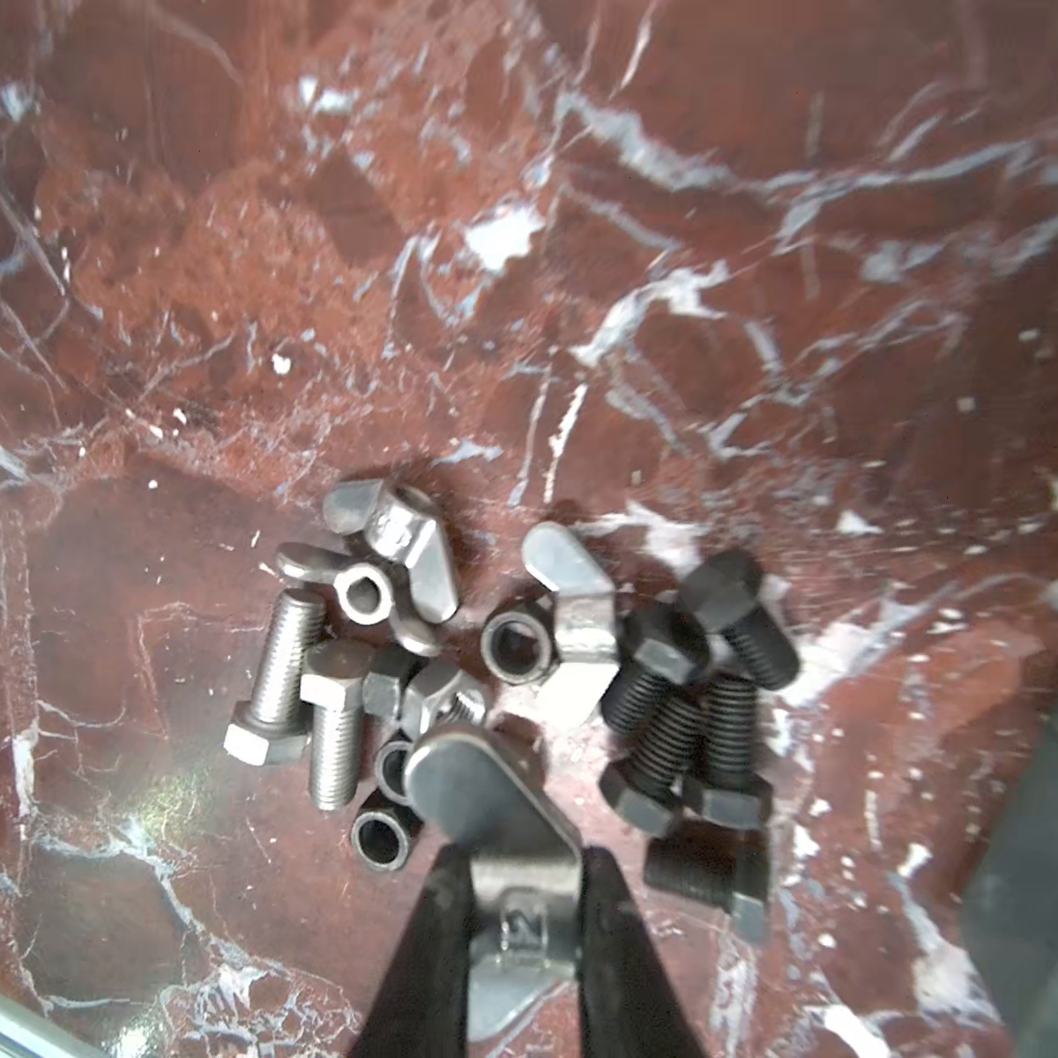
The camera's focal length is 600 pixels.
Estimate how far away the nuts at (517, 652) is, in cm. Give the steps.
Actual size ≈ 2.3 cm
Edge pixels: (513, 602), (521, 685)
Size in pixels = √((521 − 513)² + (685 − 602)²) = 83 px
Distance from the camera = focal length × actual size / size in pixels = 600 × 2.3 / 83 = 16.6 cm
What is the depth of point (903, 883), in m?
0.167
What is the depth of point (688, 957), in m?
0.186
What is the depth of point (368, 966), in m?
0.217
